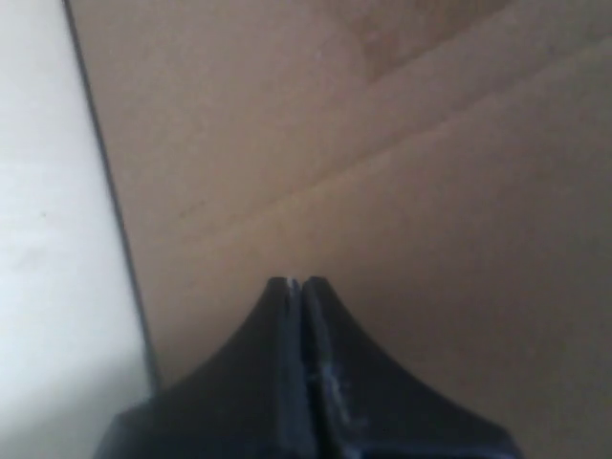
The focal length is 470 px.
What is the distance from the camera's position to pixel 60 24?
0.213 meters

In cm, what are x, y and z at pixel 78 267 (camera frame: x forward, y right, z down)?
(17.7, -8.4, 2.2)

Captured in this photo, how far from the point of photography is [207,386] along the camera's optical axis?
0.218 feet

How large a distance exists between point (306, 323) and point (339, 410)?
3.9cm

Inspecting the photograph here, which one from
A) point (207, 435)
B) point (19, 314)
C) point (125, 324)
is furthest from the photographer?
point (125, 324)

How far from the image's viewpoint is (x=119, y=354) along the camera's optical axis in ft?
0.575

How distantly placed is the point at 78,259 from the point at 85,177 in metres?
0.036

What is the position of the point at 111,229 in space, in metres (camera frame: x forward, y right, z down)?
(0.193, -0.079, 0.009)

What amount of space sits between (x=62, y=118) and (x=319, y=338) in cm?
16.2

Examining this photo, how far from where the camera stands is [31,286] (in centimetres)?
16.1

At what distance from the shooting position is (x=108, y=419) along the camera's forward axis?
163 millimetres

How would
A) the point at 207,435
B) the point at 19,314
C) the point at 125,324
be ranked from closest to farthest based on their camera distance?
the point at 207,435 < the point at 19,314 < the point at 125,324

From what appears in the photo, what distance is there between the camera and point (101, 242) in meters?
0.187

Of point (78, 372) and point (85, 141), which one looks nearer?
point (78, 372)

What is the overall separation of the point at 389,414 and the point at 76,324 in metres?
0.142

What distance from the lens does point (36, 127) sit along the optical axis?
0.186m

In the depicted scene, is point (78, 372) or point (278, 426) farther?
point (78, 372)

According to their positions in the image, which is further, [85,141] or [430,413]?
[85,141]

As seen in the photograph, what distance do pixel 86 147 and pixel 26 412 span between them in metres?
0.103

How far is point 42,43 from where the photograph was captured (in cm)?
20.2

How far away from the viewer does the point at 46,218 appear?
17.4 centimetres

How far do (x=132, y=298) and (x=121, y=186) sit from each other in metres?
0.047

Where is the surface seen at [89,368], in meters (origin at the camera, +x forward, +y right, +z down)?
(0.166, -0.075, 0.056)
